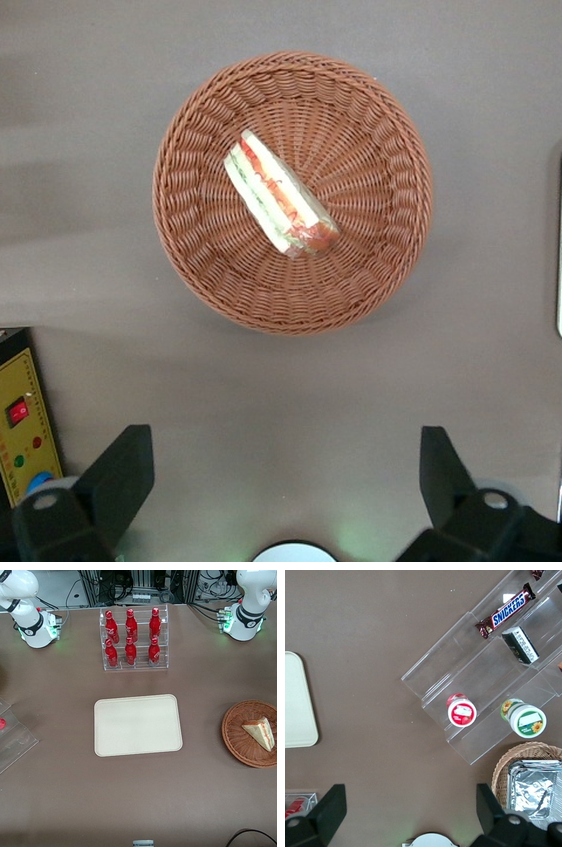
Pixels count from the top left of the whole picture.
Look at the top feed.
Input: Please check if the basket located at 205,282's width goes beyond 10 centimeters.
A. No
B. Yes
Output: B. Yes
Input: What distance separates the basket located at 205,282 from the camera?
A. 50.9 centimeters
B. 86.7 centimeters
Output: A. 50.9 centimeters
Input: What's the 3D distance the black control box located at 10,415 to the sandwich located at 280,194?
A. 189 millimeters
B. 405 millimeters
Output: B. 405 millimeters
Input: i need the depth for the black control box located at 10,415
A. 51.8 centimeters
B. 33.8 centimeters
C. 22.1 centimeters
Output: A. 51.8 centimeters
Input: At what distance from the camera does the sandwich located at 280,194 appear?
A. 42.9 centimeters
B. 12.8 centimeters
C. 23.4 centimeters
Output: A. 42.9 centimeters
